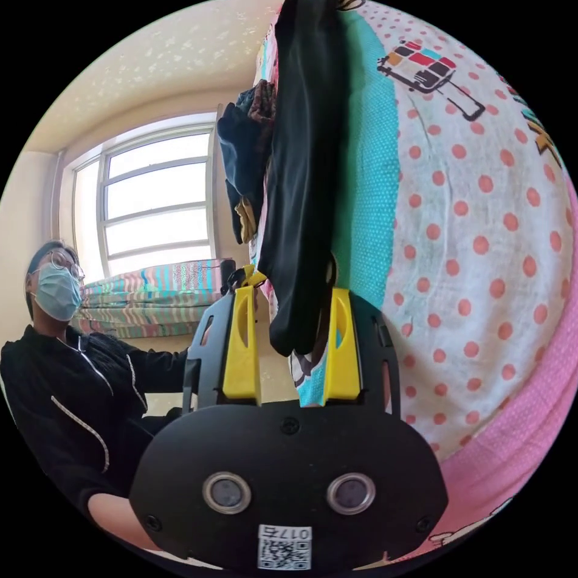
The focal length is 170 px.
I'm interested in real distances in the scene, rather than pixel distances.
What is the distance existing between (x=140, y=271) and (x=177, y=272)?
1.051 feet

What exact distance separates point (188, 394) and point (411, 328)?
0.364ft

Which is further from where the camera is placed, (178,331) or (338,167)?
(178,331)

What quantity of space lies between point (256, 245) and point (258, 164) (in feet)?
1.07

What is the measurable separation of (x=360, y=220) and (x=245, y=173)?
1.278 feet

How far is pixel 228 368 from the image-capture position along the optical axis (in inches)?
2.61

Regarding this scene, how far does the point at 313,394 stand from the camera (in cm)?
14.4

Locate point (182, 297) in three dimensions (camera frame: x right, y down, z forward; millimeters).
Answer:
(-776, 56, 1100)

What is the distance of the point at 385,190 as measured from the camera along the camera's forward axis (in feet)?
0.26

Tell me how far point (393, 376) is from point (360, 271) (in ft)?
0.23

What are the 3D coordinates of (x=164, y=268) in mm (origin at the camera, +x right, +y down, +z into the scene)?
(-920, -160, 1057)

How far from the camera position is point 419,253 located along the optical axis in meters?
0.07

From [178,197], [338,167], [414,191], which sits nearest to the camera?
[414,191]

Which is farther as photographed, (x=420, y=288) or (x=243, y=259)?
(x=243, y=259)

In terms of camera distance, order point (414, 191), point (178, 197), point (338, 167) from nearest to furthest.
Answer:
1. point (414, 191)
2. point (338, 167)
3. point (178, 197)

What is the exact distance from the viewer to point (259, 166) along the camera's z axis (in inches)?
14.45

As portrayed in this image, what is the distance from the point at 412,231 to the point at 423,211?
1.2 cm

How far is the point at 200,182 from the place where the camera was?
1.13 m

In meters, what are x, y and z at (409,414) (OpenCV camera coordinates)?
(0.067, 0.069, 0.063)

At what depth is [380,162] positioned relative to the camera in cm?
7.7

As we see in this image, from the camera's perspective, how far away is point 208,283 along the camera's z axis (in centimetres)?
117.6

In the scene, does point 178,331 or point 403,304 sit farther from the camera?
point 178,331

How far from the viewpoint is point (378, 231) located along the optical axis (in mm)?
91
